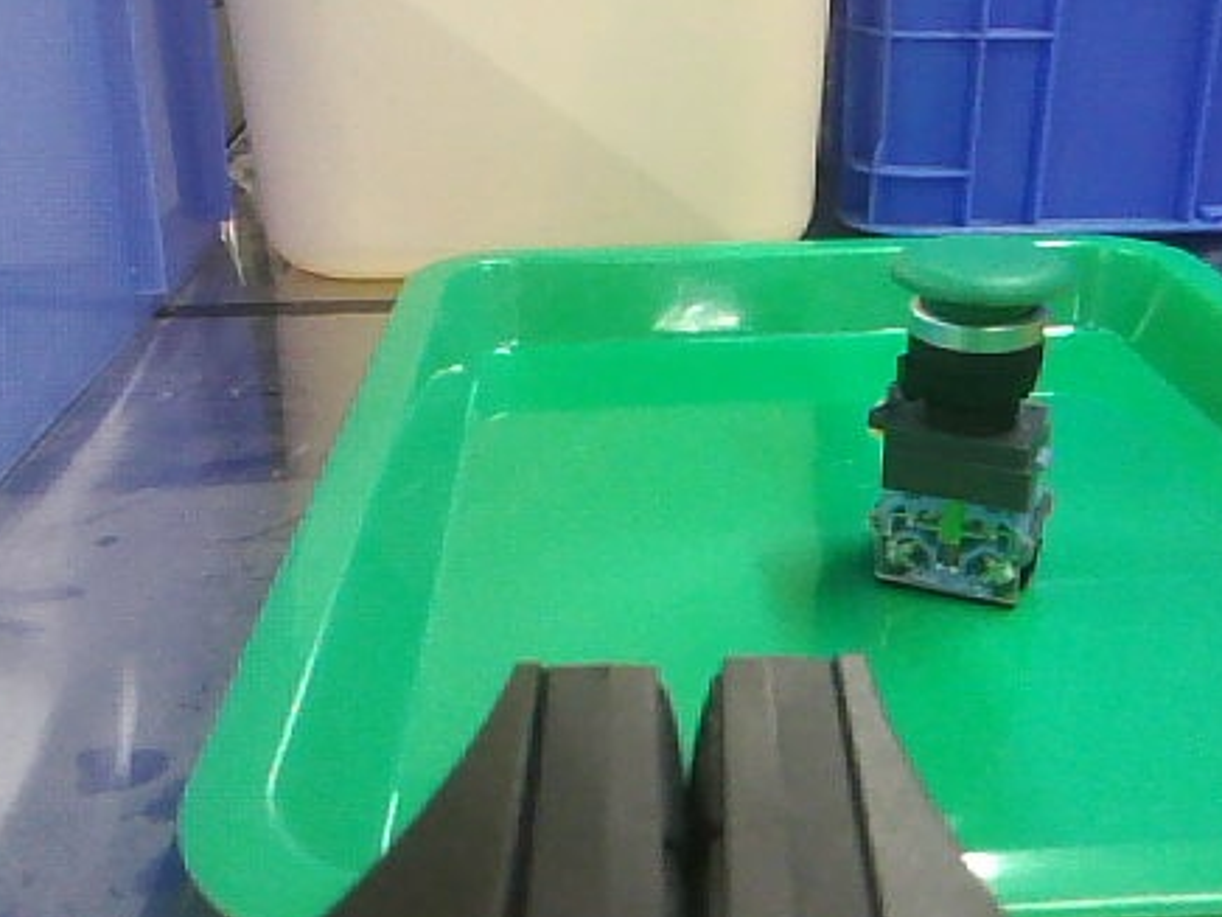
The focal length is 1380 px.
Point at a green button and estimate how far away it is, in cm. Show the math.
Location: (987, 276)
Edge pixels: (895, 274), (1072, 274)
Span in the image = 1072 − 895 = 177 px
Real span ≈ 3.5 cm
Depth = focal length × real span / span in the image = 1380 × 3.5 / 177 = 27.3 cm
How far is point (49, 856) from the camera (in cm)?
23.5
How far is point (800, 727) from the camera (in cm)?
9.9
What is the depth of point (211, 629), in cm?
30.2
